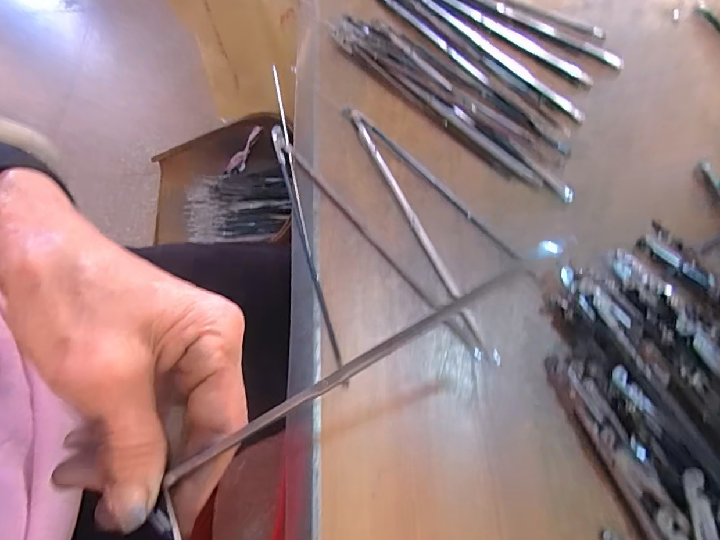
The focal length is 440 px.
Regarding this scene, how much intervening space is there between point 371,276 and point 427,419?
3.24 inches

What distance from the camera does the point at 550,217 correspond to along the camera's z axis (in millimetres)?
259

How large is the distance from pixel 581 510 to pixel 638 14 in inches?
13.12

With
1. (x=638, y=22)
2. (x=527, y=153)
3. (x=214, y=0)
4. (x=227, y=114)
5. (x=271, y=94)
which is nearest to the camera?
(x=527, y=153)

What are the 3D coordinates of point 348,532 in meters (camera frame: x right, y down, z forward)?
(-0.005, 0.122, 0.204)

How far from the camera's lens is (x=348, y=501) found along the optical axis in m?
0.209

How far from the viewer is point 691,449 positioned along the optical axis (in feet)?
0.622

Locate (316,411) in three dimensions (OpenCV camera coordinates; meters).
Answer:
(-0.022, 0.072, 0.222)

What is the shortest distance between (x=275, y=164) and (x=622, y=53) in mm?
747

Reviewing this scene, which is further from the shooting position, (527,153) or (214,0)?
(214,0)

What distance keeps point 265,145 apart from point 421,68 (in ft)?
2.302

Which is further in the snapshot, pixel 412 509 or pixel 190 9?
pixel 190 9

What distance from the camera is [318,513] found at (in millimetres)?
207

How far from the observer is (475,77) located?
29.5 cm

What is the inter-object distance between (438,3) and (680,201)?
21.6cm

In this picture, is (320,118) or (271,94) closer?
(320,118)

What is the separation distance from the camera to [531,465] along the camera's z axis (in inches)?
8.27

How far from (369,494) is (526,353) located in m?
0.106

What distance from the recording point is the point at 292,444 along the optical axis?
0.217m

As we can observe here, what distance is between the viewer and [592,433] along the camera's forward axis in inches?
7.95

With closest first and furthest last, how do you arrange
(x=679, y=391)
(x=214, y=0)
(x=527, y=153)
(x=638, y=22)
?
1. (x=679, y=391)
2. (x=527, y=153)
3. (x=638, y=22)
4. (x=214, y=0)

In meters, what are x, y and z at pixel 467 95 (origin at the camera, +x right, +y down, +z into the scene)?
(0.071, -0.116, 0.289)

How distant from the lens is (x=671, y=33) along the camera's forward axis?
0.316m
